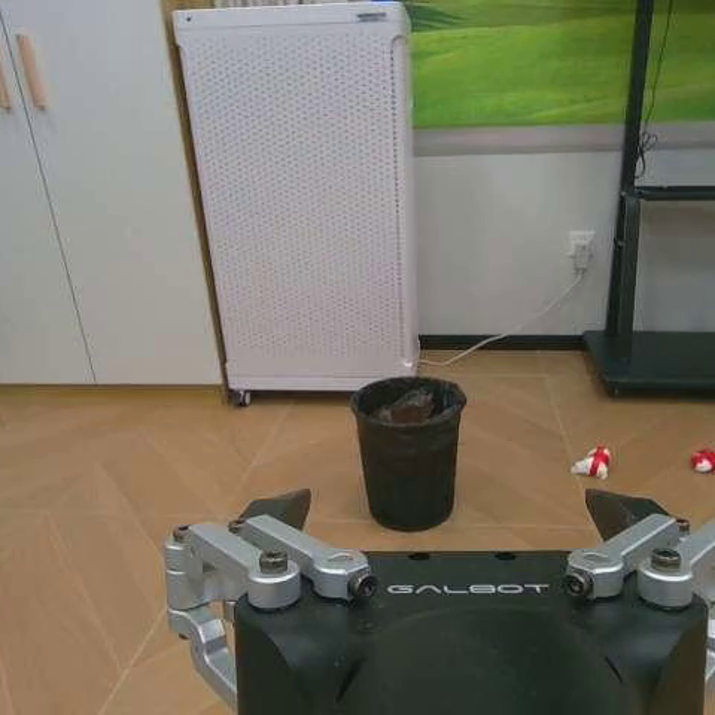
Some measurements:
the trash bin at x=410, y=452 width, estimated - 19.2cm.
the trash bin at x=410, y=452 overall length - 32.6cm.
